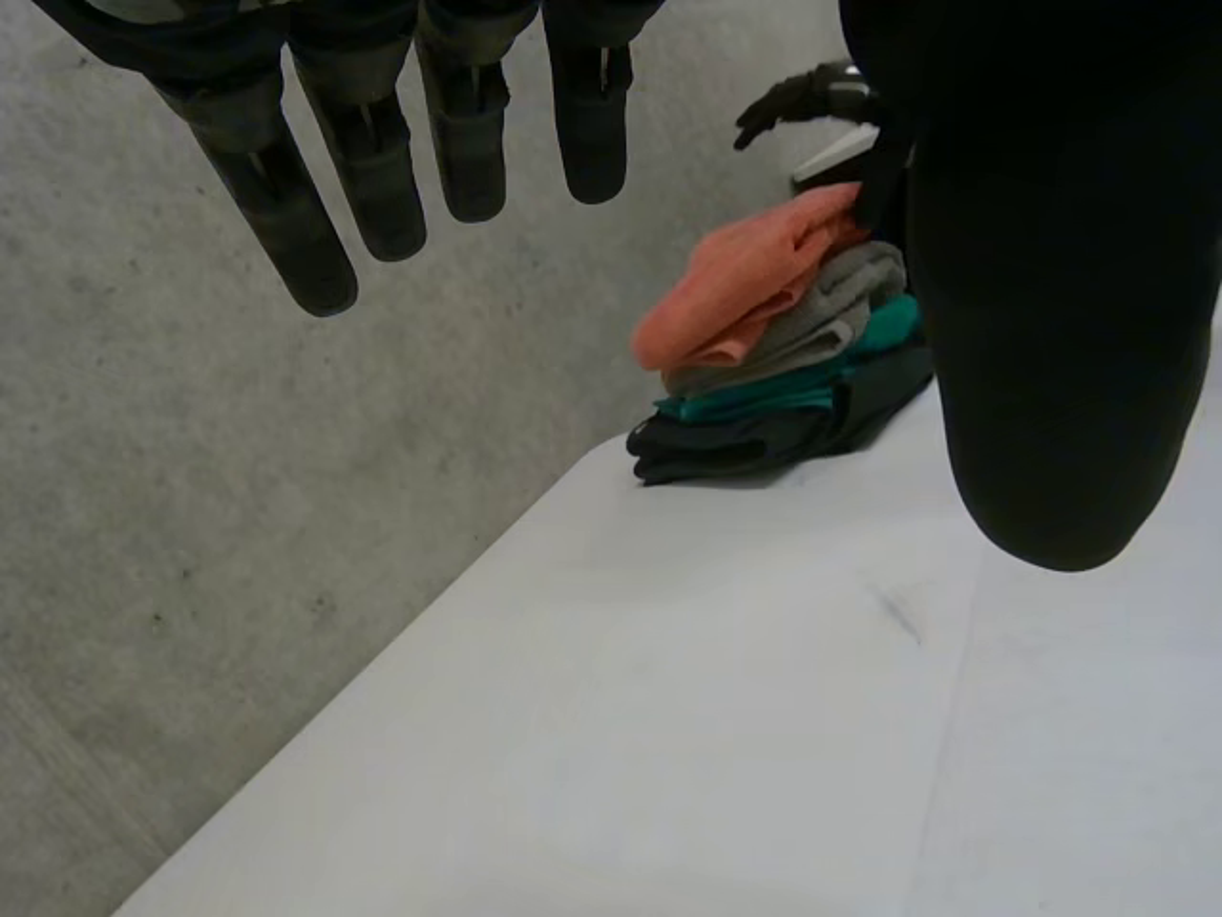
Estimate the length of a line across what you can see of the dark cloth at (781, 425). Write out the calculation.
True size ≈ 26.9 cm
Edge pixels: (637, 464), (925, 387)
Size in pixels = sqrt((925 - 637)^2 + (464 - 387)^2) = 298 px
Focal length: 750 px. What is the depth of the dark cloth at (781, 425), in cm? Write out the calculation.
Distance from the camera = focal length * true size / size in pixels = 750 * 26.9 / 298 = 67.7 cm
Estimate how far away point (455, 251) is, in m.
0.891
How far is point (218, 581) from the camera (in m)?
0.625
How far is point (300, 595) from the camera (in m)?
0.675
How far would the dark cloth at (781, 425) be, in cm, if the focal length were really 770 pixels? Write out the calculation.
Distance from the camera = focal length * true size / size in pixels = 770 * 26.9 / 298 = 69.5 cm
